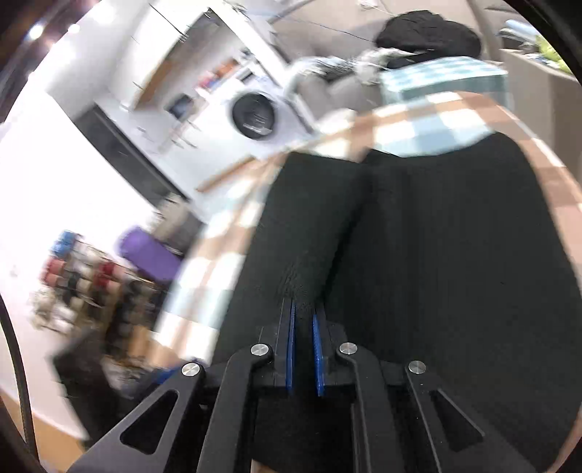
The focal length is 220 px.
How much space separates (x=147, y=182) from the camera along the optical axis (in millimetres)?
2811

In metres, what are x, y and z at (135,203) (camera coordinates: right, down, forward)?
(-1.589, -0.466, 1.699)

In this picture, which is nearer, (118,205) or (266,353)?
(266,353)

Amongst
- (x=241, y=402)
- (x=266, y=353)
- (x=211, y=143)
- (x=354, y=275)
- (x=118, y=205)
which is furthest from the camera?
(x=211, y=143)

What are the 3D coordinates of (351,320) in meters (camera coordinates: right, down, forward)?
(0.042, 0.054, 0.164)

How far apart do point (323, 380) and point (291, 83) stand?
76.27 inches

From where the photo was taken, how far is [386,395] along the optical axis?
53 mm

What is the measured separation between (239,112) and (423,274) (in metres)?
2.427

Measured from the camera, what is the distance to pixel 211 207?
2383mm

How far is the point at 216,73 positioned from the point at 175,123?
1234 millimetres

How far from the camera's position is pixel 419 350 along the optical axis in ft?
0.407

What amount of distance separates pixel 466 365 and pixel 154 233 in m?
1.940

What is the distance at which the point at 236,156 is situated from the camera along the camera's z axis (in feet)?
8.320

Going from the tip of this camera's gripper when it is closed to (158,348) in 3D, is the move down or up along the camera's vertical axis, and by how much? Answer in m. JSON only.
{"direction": "down", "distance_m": 0.141}

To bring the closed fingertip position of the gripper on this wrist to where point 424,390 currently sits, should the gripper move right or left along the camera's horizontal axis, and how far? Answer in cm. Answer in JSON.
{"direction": "right", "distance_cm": 4.0}

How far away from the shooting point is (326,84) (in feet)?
4.856

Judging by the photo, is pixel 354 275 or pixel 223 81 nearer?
pixel 354 275

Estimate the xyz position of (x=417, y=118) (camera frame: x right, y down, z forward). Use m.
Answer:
(0.225, -0.252, 0.323)

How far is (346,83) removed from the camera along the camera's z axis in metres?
1.357

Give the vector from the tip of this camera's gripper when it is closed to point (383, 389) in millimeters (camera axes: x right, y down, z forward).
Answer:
(25, 7, -74)

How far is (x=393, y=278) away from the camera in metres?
0.165

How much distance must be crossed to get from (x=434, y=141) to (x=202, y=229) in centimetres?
175.8

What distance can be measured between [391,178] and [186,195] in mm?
3603

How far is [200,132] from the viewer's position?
232.4cm

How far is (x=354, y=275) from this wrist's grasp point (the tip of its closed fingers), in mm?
75

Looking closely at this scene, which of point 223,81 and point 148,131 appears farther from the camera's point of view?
point 148,131

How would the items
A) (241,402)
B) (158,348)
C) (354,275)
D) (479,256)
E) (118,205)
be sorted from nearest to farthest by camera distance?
(241,402), (479,256), (354,275), (158,348), (118,205)
